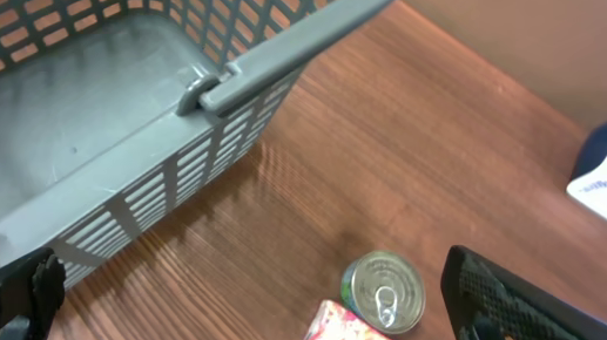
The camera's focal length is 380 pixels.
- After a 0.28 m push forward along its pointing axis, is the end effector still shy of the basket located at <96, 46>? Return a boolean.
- True
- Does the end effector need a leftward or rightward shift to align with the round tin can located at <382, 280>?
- Right, judging by the image.
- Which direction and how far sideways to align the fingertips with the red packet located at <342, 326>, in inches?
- Best guess: 3.2 in to the right.
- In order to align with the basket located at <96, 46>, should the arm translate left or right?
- The basket located at <96, 46>? left.
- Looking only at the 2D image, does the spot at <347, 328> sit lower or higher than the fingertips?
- The spot at <347, 328> is lower in the 2D image.
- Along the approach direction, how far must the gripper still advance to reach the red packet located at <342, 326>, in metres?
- Roughly 0.160 m ahead of the tips.
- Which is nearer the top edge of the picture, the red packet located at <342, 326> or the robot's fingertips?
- The robot's fingertips are closer to the top edge than the red packet located at <342, 326>.
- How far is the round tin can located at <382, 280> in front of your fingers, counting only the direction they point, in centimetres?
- Still 20.0 cm.
